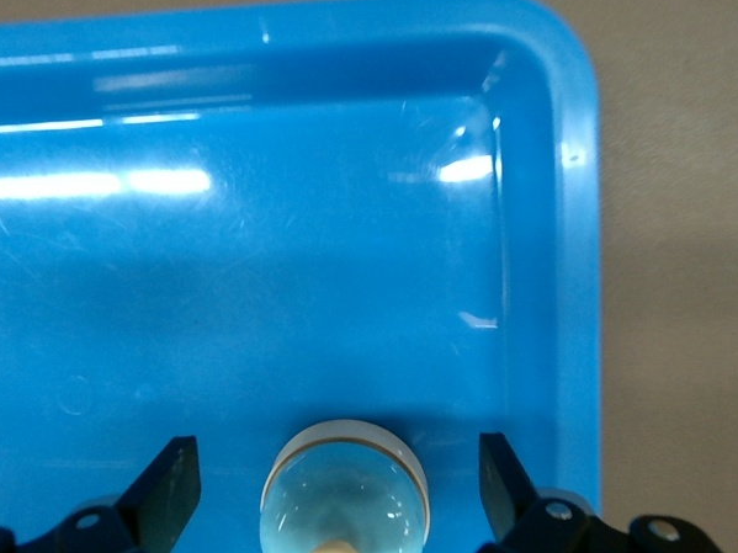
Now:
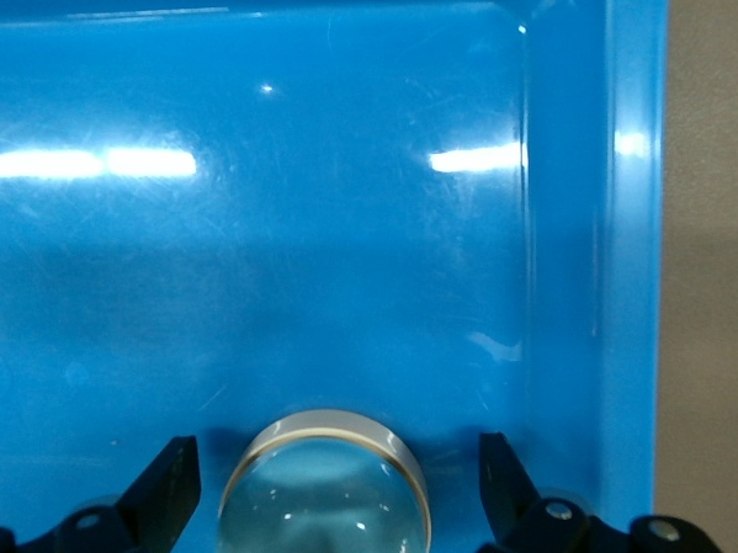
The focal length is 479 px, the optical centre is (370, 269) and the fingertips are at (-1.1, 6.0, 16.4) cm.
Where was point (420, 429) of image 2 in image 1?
[416, 410]
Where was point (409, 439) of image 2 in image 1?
[407, 421]
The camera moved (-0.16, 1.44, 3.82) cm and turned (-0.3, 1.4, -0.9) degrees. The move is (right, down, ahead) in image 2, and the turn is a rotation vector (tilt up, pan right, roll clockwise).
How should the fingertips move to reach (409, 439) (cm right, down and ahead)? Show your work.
Match in image 1: (407, 421)
Lens distortion: too large to triangulate
Depth ≈ 14.7 cm
Right of the camera = (x − centre x) × depth ÷ focal length = (409 − 370) × 14.7 ÷ 479 = 1.2 cm
Down from the camera = (y − centre y) × depth ÷ focal length = (439 − 269) × 14.7 ÷ 479 = 5.2 cm
From the fingertips = (right, down, depth) − fingertips = (1.2, 5.2, 14.7) − (-1.1, 6.0, 16.4) = (2.3, -0.8, -1.7) cm
Between the fingers? maybe
